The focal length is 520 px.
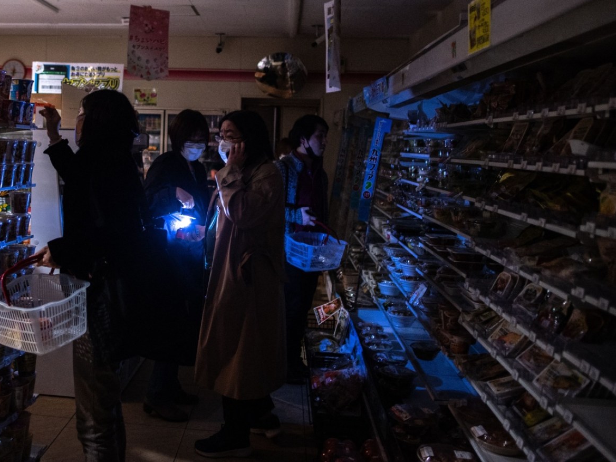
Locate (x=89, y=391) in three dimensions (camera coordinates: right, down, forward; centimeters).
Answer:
(-98, 72, 239)

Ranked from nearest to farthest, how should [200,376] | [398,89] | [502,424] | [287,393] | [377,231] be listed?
[502,424] → [200,376] → [398,89] → [287,393] → [377,231]

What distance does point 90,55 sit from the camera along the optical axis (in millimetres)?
8958

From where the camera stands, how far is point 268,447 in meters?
3.27

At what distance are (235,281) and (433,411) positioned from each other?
1301 mm

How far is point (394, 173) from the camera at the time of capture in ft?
15.3

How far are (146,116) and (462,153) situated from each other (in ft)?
24.4

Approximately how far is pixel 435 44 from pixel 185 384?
3077 mm

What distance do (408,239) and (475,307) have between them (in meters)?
1.28

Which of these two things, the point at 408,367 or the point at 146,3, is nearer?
the point at 408,367

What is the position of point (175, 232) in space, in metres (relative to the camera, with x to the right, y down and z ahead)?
(-0.86, 0.01, 3.45)

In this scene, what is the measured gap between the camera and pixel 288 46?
8.67m

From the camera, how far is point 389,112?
459 cm

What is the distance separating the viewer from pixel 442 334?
2725mm

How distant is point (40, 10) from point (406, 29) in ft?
17.0

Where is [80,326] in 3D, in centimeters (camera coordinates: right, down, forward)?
(-93, 39, 218)

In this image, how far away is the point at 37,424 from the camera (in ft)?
11.3

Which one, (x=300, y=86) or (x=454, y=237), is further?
(x=300, y=86)

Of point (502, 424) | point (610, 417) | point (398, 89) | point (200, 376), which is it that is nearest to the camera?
point (610, 417)

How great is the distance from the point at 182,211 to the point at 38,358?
1542 mm

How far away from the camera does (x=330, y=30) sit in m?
4.09

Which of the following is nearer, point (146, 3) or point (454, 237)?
point (454, 237)

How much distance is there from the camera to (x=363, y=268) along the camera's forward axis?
16.6 feet
